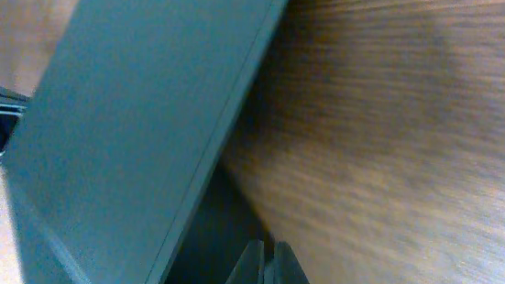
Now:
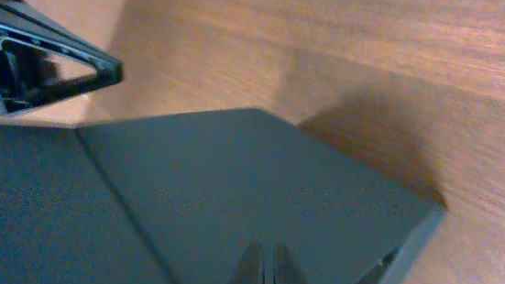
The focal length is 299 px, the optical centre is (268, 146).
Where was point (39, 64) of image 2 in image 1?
moved
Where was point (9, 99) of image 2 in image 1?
moved
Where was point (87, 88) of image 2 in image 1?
moved
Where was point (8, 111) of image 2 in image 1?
moved
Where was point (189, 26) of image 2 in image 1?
[15, 55]
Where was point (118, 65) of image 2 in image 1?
moved
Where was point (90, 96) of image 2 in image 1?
[1, 163]
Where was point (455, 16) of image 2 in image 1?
out of view
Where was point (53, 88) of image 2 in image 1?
moved
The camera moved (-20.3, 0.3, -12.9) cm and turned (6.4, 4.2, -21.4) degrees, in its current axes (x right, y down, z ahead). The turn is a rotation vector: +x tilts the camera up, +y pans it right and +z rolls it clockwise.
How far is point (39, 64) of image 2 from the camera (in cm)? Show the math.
Same point in image 1: it moved, so can't triangulate
Depth by eye ≈ 20.6 cm
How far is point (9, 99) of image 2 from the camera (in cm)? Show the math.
Same point in image 1: it moved, so can't triangulate
Depth by eye ≈ 19.4 cm
